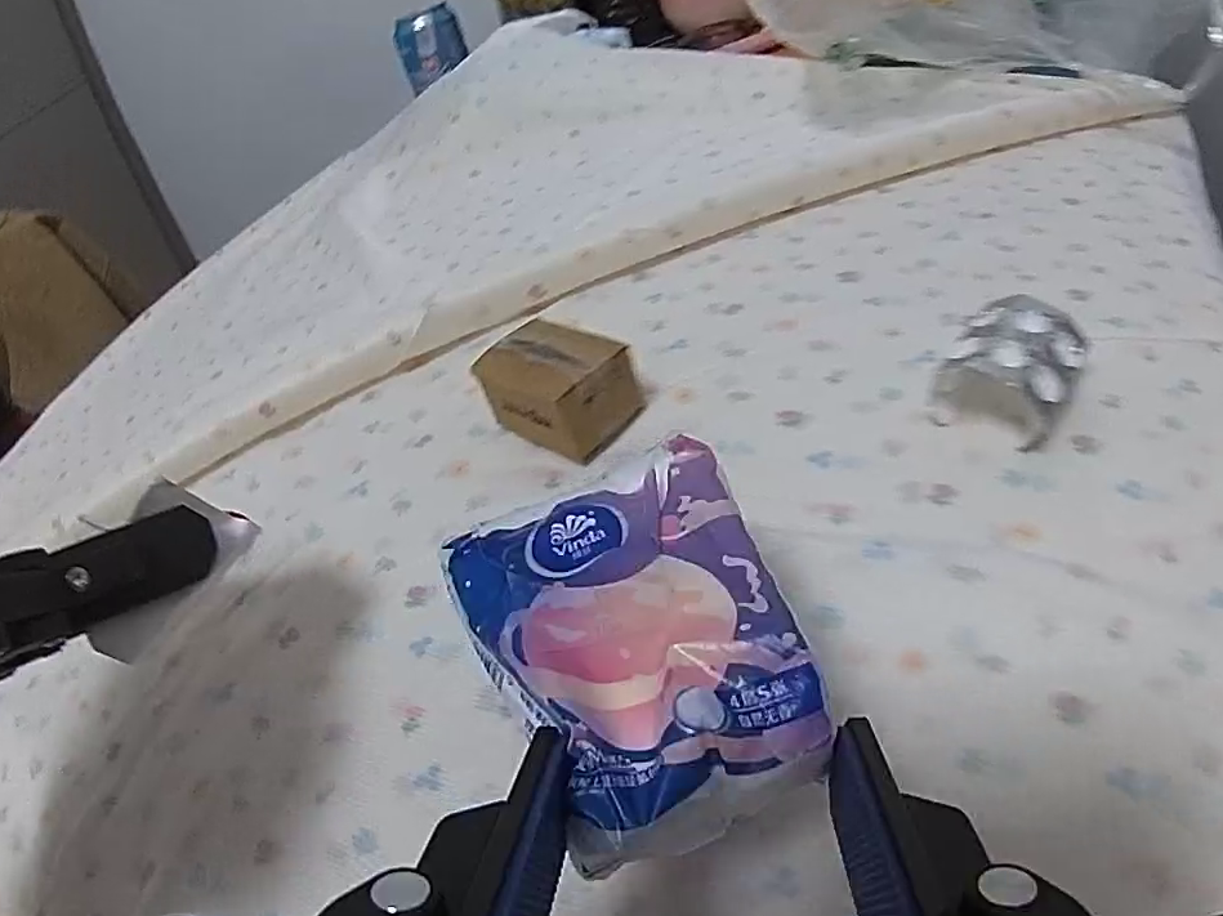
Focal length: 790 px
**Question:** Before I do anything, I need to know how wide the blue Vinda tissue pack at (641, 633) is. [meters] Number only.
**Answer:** 0.046

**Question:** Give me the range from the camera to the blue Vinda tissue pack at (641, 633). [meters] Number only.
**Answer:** 0.128

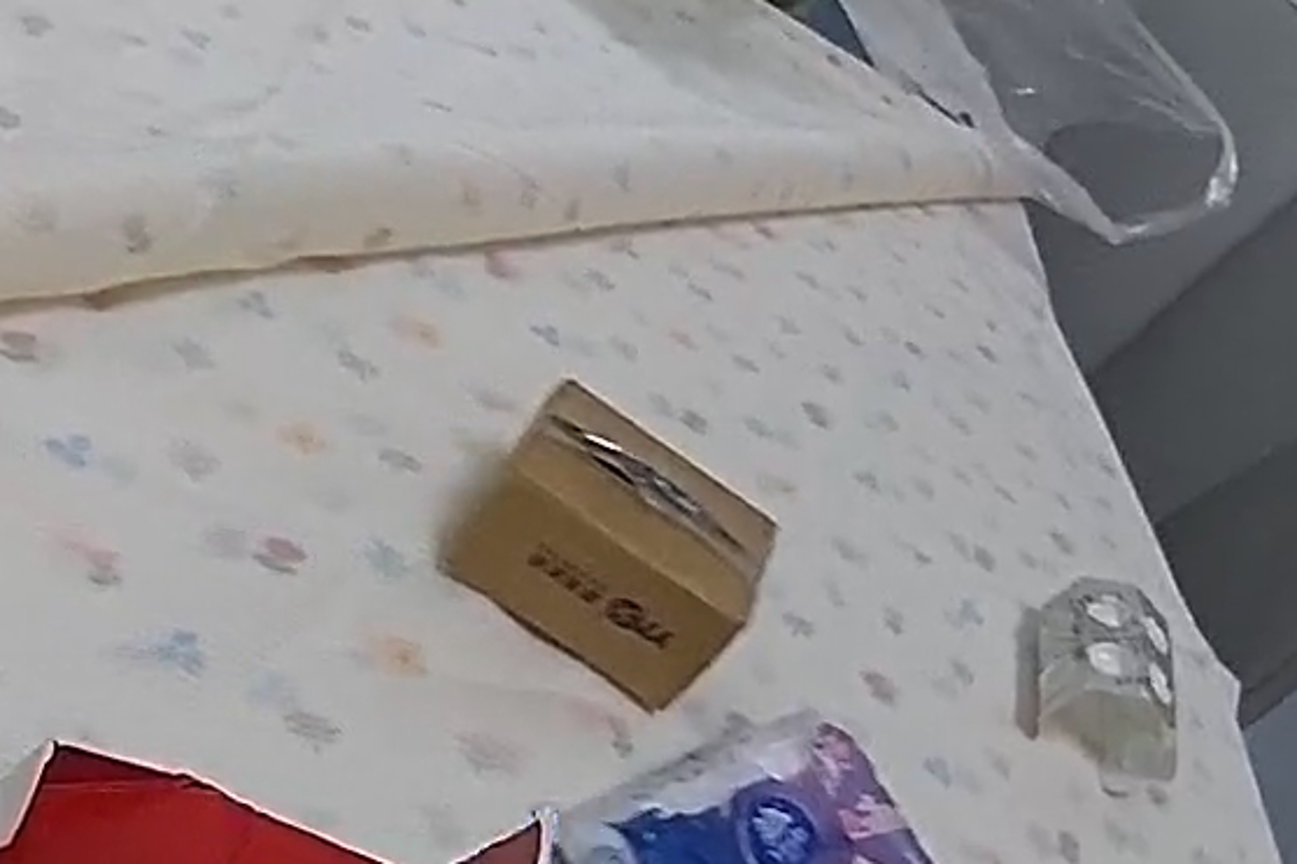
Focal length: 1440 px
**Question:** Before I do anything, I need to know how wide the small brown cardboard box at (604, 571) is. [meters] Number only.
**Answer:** 0.047

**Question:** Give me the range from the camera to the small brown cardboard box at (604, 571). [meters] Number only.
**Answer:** 0.229

